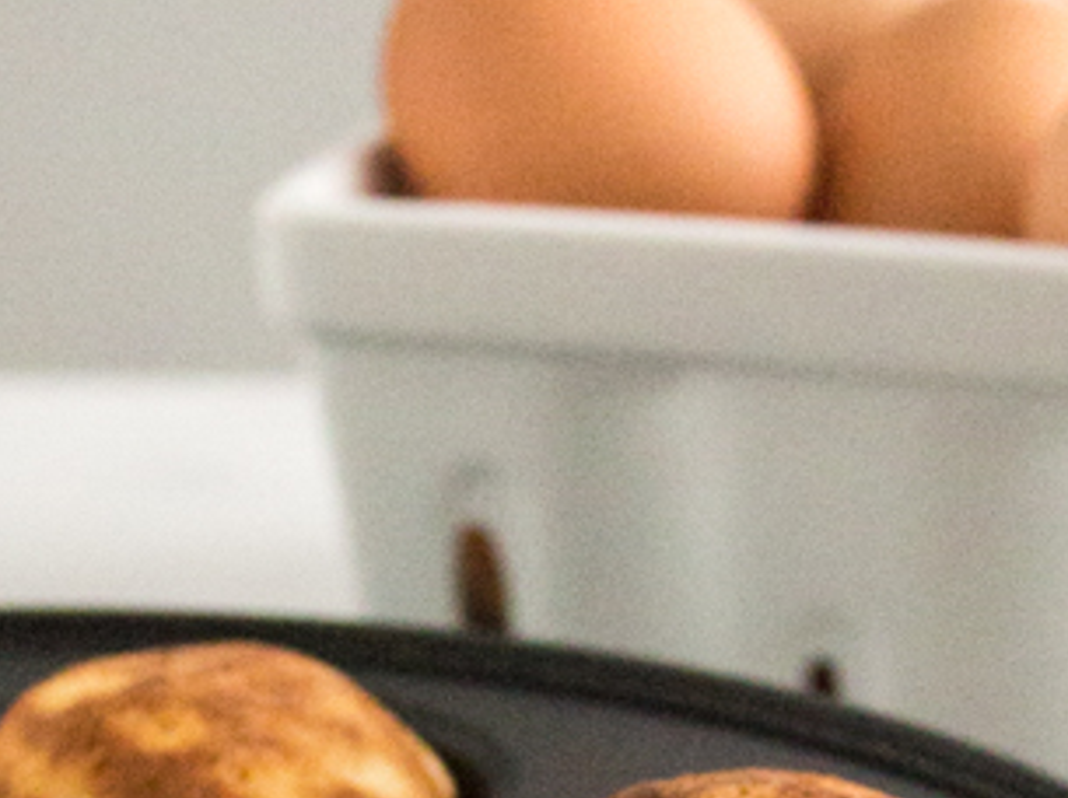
How far away from the viewer does the white ceramic berry basket at (814, 460) sit? 68.0 centimeters
Is distance camera to the brown egg at (593, 78) smaller than 100 centimeters? Yes
What is the distance between the white ceramic berry basket at (814, 460) and the brown egg at (593, 78), measured point to point? 6.0 centimeters
What's the camera's distance to point (404, 264)? 68.5 centimeters
How far off is point (898, 302) from point (891, 666)? 4.9 centimeters
Camera-to-point (898, 302) range? 66.3 centimeters
What depth does the camera see point (891, 666) at? 68.6 centimeters
